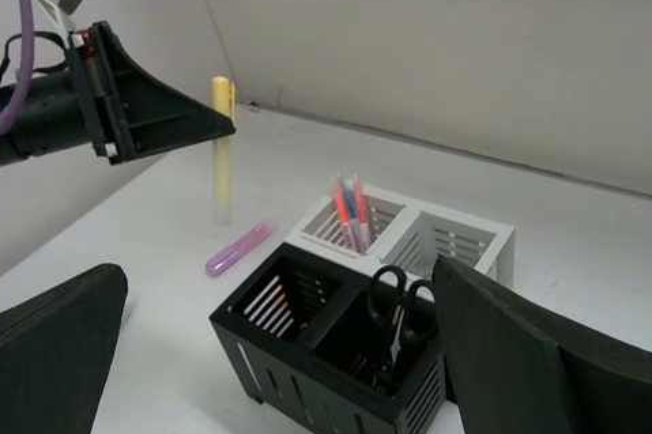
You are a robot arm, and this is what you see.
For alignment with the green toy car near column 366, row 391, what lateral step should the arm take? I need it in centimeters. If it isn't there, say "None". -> None
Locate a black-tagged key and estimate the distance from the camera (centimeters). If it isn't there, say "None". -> None
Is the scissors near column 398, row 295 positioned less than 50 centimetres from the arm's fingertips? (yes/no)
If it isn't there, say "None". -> Yes
